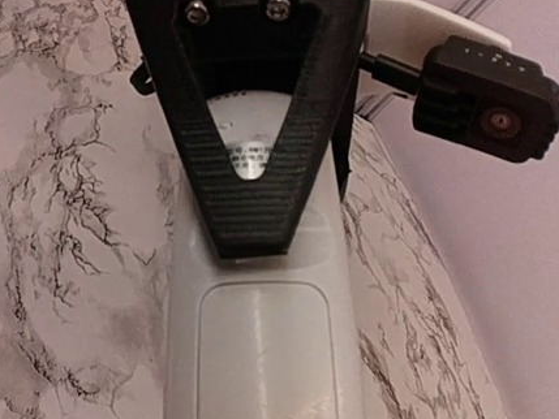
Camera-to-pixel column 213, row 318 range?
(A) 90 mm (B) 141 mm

(A)

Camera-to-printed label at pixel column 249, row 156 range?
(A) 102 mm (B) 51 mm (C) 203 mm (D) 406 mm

(A)

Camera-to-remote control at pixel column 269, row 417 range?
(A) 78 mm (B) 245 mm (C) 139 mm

(A)

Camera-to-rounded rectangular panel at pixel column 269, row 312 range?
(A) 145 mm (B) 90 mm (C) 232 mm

(B)

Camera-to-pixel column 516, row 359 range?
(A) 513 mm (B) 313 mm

(A)

